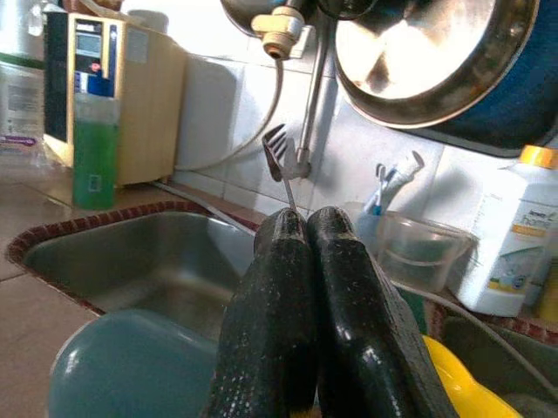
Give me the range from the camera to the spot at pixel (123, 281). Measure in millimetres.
580mm
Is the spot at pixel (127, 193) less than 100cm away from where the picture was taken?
yes
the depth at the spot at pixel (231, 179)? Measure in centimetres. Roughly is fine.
72cm
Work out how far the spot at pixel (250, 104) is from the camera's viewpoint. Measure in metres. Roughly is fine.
0.67m
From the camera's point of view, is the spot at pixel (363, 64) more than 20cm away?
yes
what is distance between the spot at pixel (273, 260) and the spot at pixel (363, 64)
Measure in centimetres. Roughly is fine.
50cm
